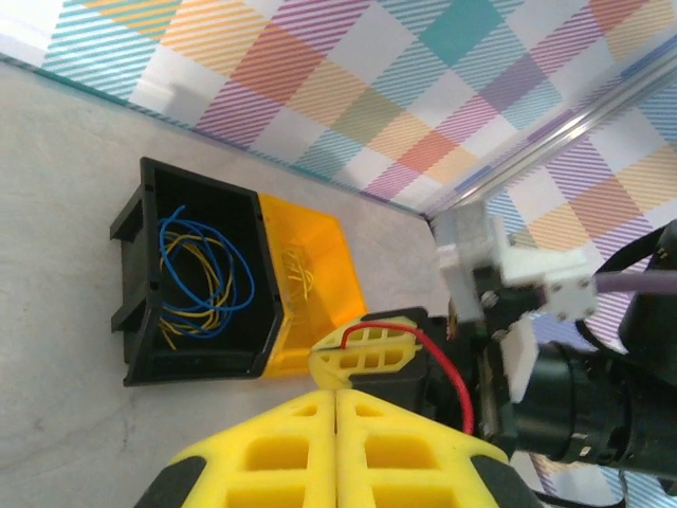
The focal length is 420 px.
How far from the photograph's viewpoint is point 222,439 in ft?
0.226

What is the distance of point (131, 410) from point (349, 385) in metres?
0.207

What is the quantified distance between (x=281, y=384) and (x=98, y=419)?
0.577ft

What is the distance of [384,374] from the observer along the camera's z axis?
0.204 meters

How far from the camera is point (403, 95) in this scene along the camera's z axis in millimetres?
623

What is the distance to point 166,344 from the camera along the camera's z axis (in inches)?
13.97

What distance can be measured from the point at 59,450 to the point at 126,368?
0.071 m

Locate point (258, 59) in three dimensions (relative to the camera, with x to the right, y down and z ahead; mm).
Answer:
(-89, -236, 500)

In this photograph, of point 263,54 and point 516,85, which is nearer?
point 263,54

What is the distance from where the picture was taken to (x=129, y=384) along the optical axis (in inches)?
11.84

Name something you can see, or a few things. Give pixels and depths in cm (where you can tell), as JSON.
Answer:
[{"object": "red cable", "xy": [454, 378]}, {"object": "orange bin", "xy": [307, 265], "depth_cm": 52.5}, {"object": "black bin", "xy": [143, 275], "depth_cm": 30.3}]

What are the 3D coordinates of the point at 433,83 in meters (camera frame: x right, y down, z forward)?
(0.150, -0.257, 0.617)

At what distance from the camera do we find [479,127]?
0.744 meters

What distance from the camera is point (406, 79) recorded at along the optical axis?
597mm

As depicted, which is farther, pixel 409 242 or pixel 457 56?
pixel 409 242

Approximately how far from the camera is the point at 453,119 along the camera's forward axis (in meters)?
0.702

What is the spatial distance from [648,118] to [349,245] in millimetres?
587

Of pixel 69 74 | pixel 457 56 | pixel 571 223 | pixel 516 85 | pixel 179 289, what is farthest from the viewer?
pixel 571 223
